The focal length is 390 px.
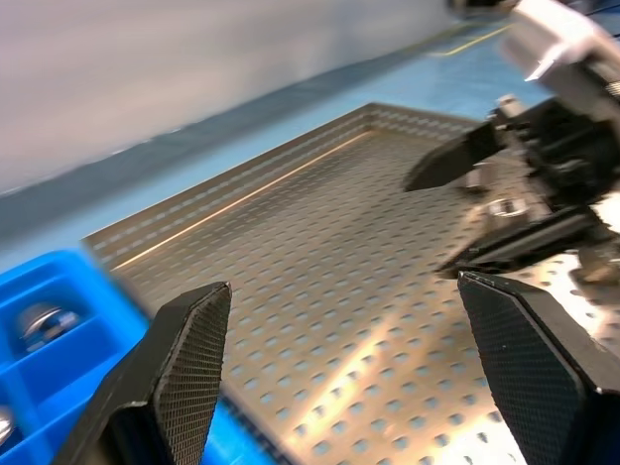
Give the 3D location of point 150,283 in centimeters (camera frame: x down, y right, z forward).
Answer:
(4.4, -13.8, 33.6)

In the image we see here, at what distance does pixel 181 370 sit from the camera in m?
0.069

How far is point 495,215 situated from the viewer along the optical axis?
1.047ft

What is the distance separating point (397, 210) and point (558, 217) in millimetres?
171

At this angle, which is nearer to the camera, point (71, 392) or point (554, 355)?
point (554, 355)

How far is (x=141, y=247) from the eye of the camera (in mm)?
387

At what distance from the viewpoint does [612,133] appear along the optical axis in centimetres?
19.4

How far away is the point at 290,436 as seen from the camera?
0.216 m

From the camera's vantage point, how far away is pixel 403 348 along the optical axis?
254 millimetres

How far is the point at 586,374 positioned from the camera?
6.0 centimetres

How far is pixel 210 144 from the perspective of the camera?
1.908ft

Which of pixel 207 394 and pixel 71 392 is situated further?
pixel 71 392

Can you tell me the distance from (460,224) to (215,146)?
0.371 m

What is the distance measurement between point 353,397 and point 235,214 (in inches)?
9.44

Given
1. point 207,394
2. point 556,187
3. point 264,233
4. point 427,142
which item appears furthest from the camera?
point 427,142

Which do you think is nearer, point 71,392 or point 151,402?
point 151,402

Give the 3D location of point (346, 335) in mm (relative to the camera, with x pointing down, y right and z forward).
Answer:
(71, 25, 268)

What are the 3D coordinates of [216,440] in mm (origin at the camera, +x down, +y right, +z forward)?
(95, -42, 175)

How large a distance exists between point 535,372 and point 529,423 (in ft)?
0.037

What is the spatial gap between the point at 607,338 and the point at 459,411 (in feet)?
0.346

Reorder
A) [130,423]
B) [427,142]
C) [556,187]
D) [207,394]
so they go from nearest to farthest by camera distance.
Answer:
1. [130,423]
2. [207,394]
3. [556,187]
4. [427,142]

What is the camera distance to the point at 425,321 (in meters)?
0.269

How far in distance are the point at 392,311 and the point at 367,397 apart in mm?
69
